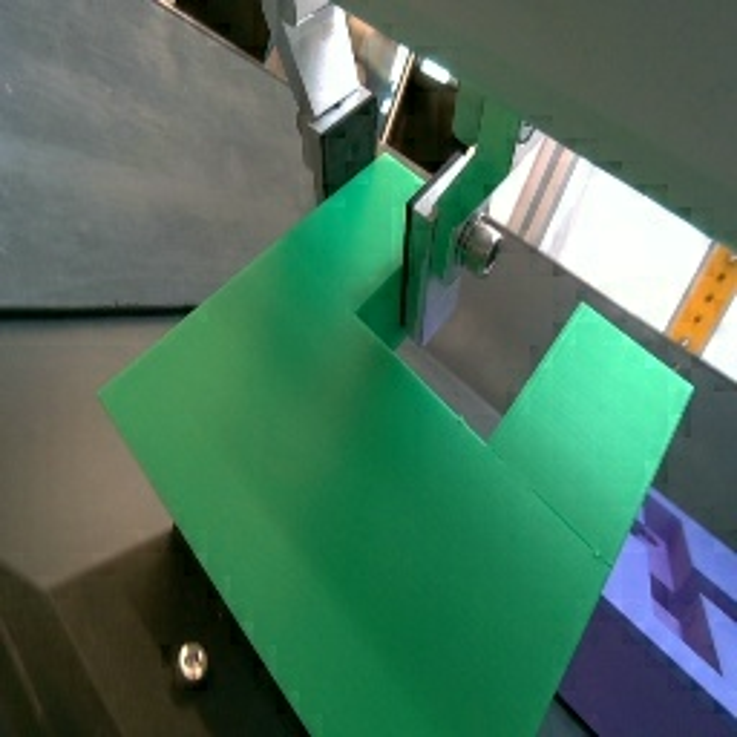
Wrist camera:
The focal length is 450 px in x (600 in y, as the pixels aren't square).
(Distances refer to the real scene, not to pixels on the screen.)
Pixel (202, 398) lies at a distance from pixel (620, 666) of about 22.8 centimetres.
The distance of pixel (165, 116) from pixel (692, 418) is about 54.4 centimetres.
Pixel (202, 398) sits 10.3 centimetres from the camera.
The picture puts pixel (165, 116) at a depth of 36.3 centimetres.
